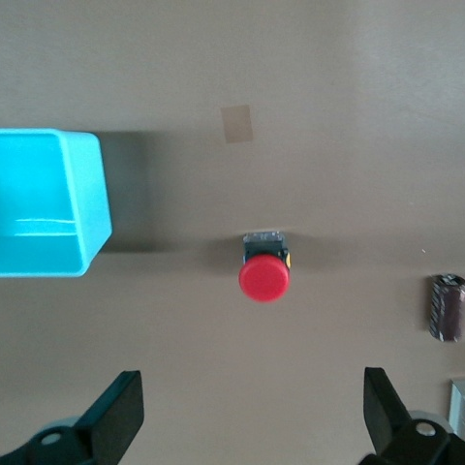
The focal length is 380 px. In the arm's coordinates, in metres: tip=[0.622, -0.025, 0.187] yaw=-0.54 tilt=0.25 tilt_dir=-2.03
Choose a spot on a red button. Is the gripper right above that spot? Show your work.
Red button: pixel (263, 275)
Going straight down, the gripper lands at: (261, 258)
Gap right in the picture ~ 0.001 m
Gap up in the picture ~ -0.013 m
Picture right, in the arm's axes = (cos(yaw), sin(yaw)) = (cos(-0.54), sin(-0.54)) = (0.858, -0.514)
Picture up, in the arm's axes = (-sin(yaw), cos(yaw)) = (0.514, 0.858)
Move = gap right * picture right + gap up * picture up = 0.001 * (0.858, -0.514) + (-0.013) * (0.514, 0.858) = (-0.006, -0.012) m
Target = tip + move = (0.622, -0.025) + (-0.006, -0.012) = (0.616, -0.037) m
Length of the move = sqrt((-0.006)**2 + (-0.012)**2) = 0.013 m
Lined up (within 0.02 m)? 0.013 < 0.02, so yes
